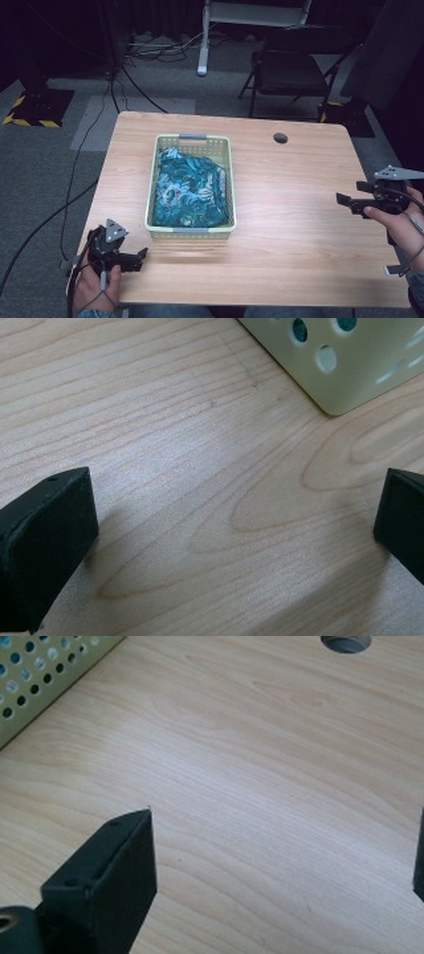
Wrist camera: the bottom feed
The camera is separated from the surface at [365, 913] by 22 centimetres.
The surface at [201, 668] sits 36 centimetres from the camera.
The depth of the surface at [39, 743] is 33 centimetres.
In this photo, of the surface at [128, 729] and the surface at [95, 881], the one closer to the camera is the surface at [95, 881].
